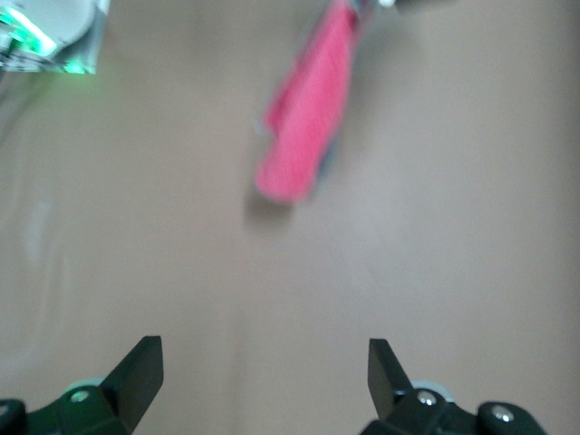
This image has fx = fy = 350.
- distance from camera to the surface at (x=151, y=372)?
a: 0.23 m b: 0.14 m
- b: 0.14 m
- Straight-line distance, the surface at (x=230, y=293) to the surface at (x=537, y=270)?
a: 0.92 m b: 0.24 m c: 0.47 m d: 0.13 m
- c: 0.47 m
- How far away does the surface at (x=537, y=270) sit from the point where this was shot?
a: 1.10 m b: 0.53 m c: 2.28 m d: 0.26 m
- b: 0.53 m
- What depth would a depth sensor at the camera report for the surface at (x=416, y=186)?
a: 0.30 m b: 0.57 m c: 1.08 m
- b: 0.57 m
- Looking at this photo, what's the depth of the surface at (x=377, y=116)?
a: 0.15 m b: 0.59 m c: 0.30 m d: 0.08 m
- b: 0.59 m
